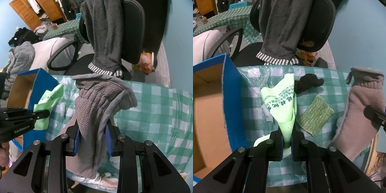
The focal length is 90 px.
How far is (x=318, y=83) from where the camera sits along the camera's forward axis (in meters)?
0.236

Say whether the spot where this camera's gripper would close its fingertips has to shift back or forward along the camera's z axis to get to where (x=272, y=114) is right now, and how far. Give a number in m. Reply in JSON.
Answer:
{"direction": "back", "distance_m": 0.023}

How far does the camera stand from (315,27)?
33.3cm

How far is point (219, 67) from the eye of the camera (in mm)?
157

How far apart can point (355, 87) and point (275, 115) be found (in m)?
0.121

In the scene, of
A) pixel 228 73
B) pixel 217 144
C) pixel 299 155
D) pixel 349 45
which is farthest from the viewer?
pixel 349 45

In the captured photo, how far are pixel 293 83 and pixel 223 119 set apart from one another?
219 mm

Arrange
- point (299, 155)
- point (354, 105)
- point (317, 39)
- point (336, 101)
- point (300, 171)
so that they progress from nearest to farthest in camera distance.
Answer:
point (299, 155)
point (354, 105)
point (300, 171)
point (336, 101)
point (317, 39)

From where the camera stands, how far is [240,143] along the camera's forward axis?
0.149 meters

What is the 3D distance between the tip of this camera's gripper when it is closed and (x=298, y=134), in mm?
42

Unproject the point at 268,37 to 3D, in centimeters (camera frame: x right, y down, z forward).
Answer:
(-11.8, -35.4, 44.6)

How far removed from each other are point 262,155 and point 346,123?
0.383 feet

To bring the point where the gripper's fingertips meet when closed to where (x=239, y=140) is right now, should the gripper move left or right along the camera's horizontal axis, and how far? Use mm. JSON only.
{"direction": "left", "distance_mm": 97}

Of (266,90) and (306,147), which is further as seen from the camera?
(266,90)

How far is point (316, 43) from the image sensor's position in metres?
0.398

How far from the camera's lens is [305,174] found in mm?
207

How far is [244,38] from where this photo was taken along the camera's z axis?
103.7 centimetres

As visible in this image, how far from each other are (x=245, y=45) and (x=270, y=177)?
1390 mm

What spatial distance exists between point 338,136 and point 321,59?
1.269 feet

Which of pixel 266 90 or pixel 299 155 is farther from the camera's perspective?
pixel 266 90

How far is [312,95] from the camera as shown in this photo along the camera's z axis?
26.7cm

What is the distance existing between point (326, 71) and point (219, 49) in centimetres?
107.6

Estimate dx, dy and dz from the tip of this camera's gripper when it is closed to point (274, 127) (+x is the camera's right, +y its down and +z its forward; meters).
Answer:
(-0.032, 0.041, 0.098)

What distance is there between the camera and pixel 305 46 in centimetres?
45.7

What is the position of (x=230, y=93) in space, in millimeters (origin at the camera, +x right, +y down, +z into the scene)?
(-112, -6, 147)

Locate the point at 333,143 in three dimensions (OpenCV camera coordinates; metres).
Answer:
(0.068, 0.071, 0.114)

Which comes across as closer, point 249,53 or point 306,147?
point 306,147
